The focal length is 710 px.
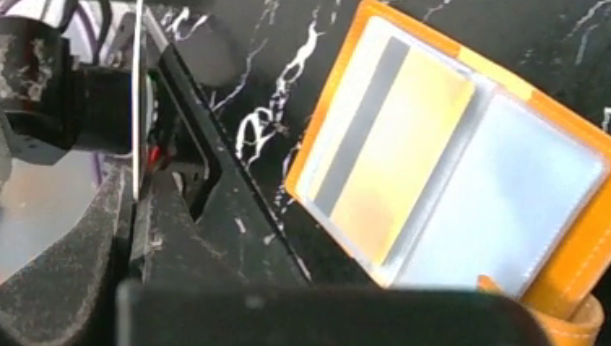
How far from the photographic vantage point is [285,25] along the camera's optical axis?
38.4cm

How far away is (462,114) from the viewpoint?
27.5 cm

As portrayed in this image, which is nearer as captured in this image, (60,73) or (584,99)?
(584,99)

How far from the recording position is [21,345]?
1.62 inches

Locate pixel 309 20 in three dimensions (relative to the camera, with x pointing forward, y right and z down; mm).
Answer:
(370, 1, -80)

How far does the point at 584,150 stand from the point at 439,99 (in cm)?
6.9

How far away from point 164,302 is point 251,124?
371 millimetres

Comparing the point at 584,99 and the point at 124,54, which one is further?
the point at 124,54

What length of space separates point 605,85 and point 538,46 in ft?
0.10

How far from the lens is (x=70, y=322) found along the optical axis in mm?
67

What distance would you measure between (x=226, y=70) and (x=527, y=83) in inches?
8.11

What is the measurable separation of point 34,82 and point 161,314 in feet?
1.33

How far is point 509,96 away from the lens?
0.26m

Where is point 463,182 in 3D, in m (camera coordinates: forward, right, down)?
(0.272, 0.056, 0.003)

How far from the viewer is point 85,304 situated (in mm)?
75

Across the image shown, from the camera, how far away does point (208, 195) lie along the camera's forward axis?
17.19 inches

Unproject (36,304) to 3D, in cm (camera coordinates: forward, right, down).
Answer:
(7.3, -2.9, 1.4)

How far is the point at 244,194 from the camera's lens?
1.335ft

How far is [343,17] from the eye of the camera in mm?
349

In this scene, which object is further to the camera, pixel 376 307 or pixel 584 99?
pixel 584 99

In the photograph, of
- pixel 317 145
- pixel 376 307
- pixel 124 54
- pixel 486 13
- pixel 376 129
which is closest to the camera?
pixel 376 307

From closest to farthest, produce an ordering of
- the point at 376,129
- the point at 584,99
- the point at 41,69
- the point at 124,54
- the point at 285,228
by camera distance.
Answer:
the point at 584,99 → the point at 376,129 → the point at 285,228 → the point at 41,69 → the point at 124,54

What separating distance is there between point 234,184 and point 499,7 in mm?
191
